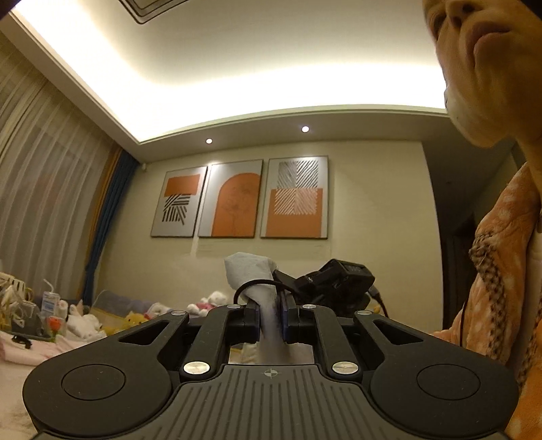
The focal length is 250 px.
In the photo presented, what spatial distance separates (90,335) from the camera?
4.029 feet

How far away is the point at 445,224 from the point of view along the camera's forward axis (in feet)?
10.050

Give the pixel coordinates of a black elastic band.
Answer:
(252, 283)

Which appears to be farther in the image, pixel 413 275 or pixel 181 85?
pixel 181 85

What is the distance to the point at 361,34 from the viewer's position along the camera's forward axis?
1.279 metres

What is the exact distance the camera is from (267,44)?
1472mm

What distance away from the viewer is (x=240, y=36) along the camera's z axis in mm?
1420

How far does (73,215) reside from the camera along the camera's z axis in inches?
74.30

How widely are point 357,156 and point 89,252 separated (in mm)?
2674

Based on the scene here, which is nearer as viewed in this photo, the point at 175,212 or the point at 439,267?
the point at 439,267

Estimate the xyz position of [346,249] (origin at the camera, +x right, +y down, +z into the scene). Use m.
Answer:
(0.547, 0.101, 1.770)

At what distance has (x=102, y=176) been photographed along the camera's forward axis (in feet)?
7.302

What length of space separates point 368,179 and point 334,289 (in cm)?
186.9

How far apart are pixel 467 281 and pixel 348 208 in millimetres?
2455

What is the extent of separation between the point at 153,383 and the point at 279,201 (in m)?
2.001

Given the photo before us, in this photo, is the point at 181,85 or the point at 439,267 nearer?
the point at 439,267

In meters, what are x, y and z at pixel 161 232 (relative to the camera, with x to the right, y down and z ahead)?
(-1.014, -0.028, 2.197)

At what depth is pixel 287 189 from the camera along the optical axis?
6.706ft
